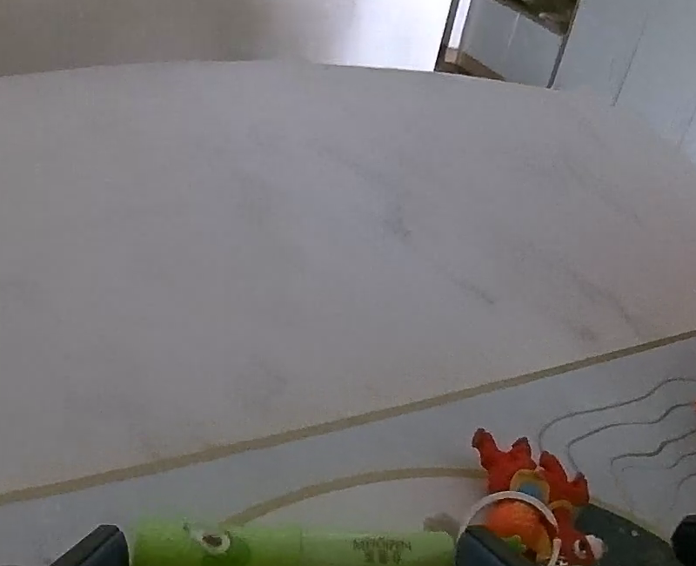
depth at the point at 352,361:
21.5 cm.
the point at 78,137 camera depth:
29.8 cm.
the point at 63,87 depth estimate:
34.0 cm.
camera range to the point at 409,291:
25.2 cm.
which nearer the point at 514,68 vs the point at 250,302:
The point at 250,302.
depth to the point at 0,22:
80.8 cm.
